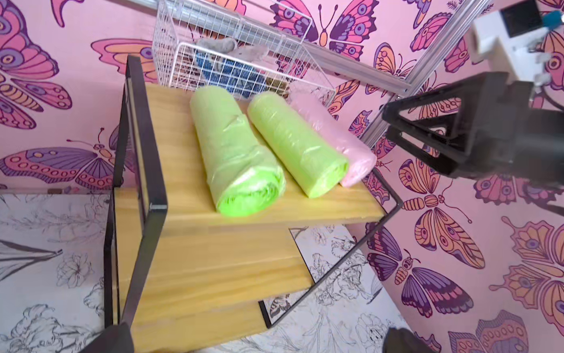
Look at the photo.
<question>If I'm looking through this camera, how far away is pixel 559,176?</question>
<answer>I'd say 23.4 cm.</answer>
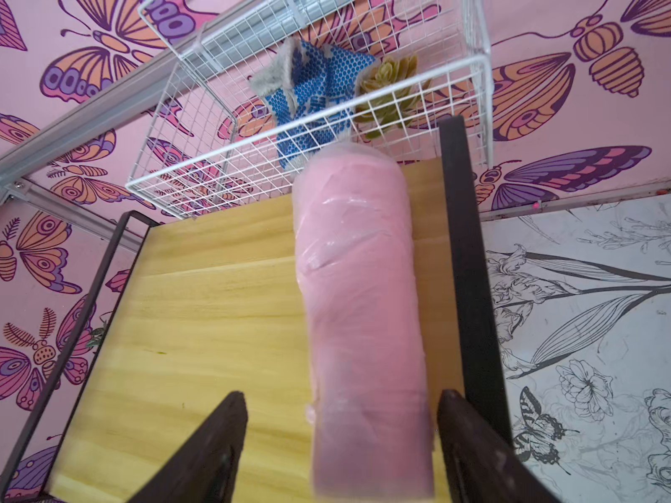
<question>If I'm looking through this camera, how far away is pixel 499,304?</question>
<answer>I'd say 43.2 cm.</answer>
